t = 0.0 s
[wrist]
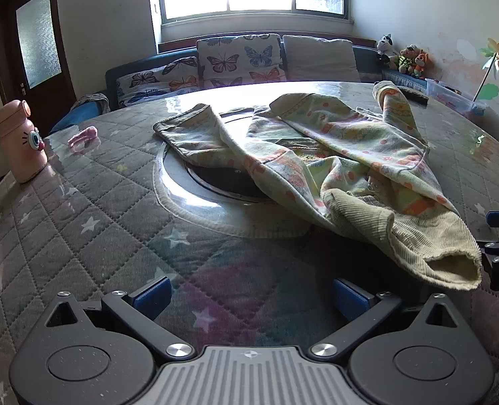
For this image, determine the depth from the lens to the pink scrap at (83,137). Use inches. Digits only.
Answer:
15.6
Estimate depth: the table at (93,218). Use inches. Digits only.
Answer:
8.9
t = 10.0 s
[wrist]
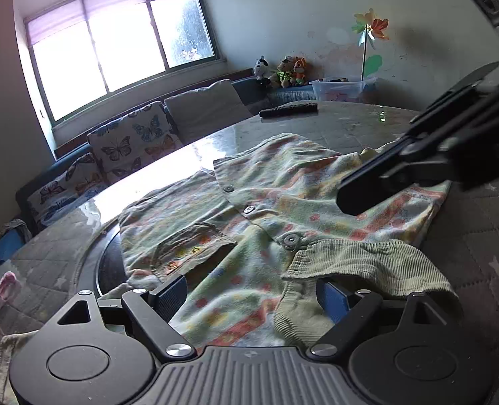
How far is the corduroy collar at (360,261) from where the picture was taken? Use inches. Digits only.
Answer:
5.7
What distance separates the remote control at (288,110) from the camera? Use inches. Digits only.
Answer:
25.2
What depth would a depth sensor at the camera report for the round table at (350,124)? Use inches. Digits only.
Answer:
18.7
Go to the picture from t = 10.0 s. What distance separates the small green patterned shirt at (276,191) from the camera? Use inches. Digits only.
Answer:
11.2
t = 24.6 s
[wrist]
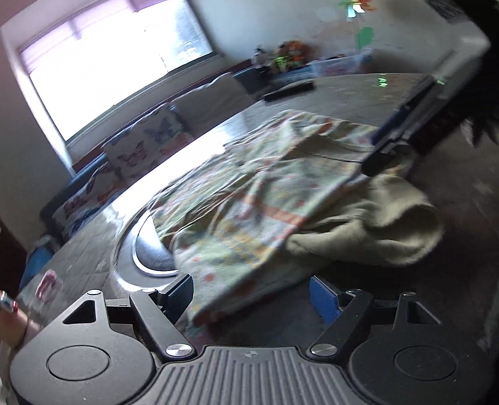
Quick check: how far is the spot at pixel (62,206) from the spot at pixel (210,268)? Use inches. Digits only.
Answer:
71.6
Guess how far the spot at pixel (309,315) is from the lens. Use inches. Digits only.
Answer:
5.8
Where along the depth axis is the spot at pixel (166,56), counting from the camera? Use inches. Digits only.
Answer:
95.7
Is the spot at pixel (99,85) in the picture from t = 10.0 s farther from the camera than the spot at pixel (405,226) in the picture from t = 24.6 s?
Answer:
yes
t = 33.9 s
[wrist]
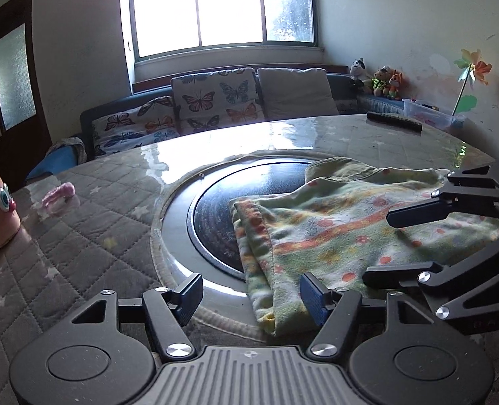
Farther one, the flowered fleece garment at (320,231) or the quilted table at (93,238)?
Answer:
quilted table
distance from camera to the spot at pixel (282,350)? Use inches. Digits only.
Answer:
2.2
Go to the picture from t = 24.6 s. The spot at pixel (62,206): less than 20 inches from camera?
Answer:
no
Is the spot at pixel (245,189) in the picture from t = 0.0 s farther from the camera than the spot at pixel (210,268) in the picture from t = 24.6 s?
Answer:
yes
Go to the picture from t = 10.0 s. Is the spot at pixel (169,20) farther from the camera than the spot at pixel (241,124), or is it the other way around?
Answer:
spot at pixel (169,20)
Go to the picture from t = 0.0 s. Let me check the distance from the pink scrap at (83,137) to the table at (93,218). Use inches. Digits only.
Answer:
10.8
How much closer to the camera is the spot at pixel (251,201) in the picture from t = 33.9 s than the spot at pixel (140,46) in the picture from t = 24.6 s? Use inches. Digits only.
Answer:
78.4
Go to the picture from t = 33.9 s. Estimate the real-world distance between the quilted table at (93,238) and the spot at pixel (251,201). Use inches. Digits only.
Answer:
7.3
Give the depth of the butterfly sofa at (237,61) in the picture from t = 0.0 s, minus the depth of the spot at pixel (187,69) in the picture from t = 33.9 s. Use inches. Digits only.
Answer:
-24.3
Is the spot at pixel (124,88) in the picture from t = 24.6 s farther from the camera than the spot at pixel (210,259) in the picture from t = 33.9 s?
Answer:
yes
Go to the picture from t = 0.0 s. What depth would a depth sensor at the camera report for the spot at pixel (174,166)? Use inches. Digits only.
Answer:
11.5
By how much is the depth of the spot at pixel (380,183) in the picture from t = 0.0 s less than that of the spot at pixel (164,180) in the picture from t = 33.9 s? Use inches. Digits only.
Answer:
5.2
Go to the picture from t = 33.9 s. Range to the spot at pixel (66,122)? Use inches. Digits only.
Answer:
58.7
